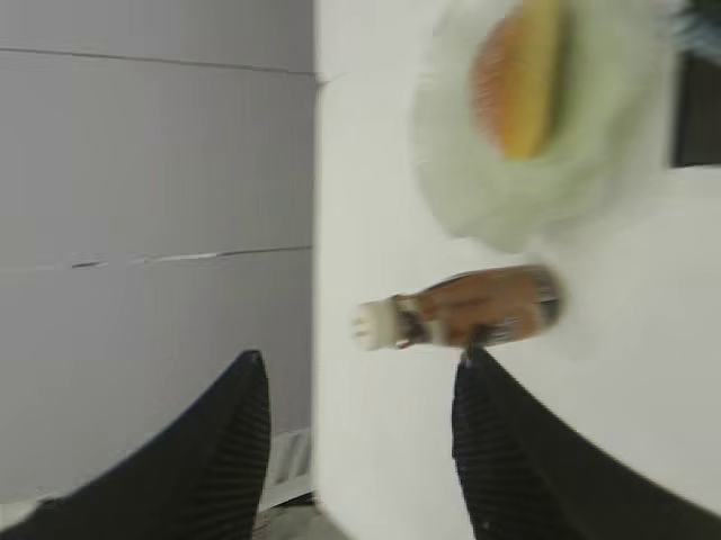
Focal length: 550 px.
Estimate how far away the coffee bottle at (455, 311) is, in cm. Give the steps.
True size ≈ 16.2 cm
Opposite edges: (353, 326), (562, 297)
Size in pixels = √((562 - 353)² + (326 - 297)²) = 211 px
Distance = focal length · true size / size in pixels = 550 · 16.2 / 211 = 42.2 cm
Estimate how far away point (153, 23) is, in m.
1.063
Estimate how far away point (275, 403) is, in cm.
136.9
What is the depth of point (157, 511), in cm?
6.5
